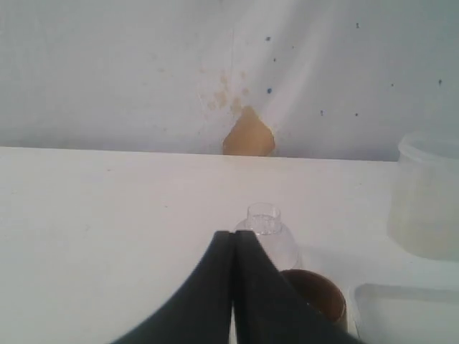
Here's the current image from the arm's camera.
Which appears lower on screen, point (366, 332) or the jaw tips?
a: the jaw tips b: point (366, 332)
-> b
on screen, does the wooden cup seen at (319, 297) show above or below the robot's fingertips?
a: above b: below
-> b
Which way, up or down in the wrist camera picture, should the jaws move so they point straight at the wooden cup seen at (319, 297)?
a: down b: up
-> a
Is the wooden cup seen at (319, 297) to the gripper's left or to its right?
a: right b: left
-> a
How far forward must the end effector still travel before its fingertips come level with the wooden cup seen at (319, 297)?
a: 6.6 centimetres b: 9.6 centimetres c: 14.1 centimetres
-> c
